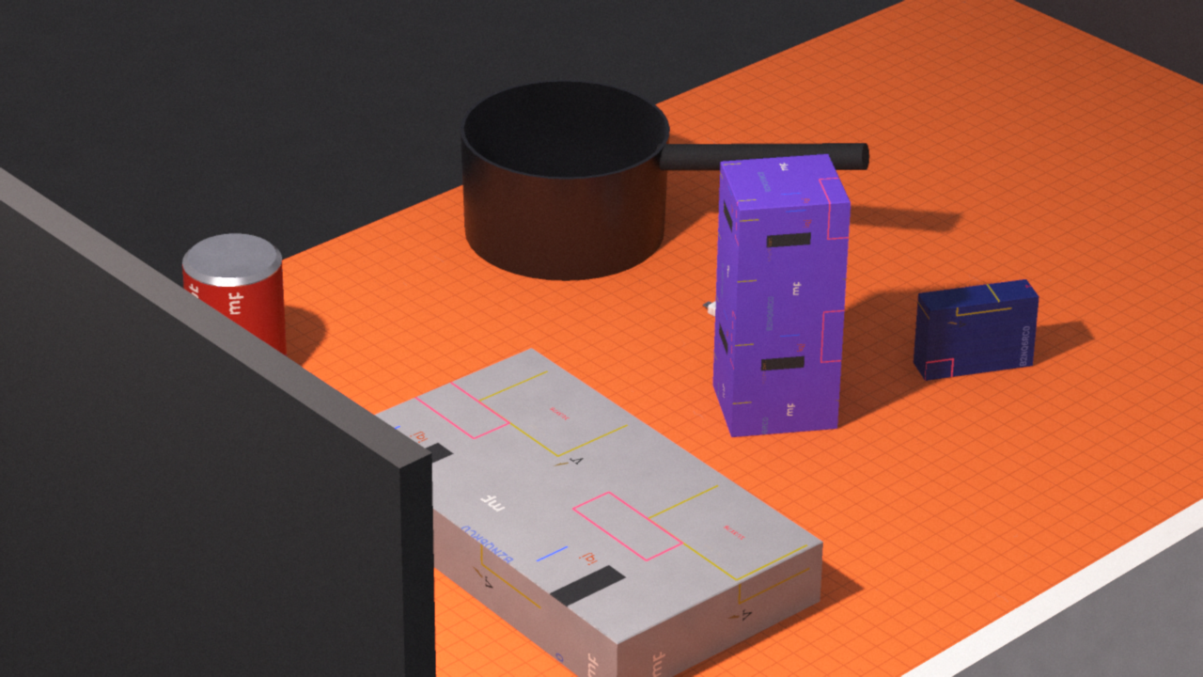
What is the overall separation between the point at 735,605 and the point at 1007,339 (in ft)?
1.366

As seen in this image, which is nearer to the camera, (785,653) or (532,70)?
(785,653)

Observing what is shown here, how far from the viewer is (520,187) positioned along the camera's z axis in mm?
2584

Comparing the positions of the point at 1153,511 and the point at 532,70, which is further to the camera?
the point at 532,70

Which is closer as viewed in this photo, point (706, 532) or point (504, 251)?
point (706, 532)

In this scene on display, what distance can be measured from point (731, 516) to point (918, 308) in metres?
0.318

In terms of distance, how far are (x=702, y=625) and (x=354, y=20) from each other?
8.665 ft

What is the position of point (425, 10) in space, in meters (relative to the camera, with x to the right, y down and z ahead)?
(-0.256, -0.475, 4.736)

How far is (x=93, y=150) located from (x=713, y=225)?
6.044ft

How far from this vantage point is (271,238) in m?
4.175

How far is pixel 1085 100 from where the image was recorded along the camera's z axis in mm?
2898

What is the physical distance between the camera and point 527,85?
2707 mm

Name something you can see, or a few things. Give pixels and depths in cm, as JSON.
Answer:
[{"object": "box", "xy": [976, 329], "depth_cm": 248.9}]

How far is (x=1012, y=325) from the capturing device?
249.6 cm

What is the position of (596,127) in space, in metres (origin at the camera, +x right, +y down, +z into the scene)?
(-0.004, -0.176, 2.729)

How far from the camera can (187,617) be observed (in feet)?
5.818

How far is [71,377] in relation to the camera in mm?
1777

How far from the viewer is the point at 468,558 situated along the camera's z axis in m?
2.246
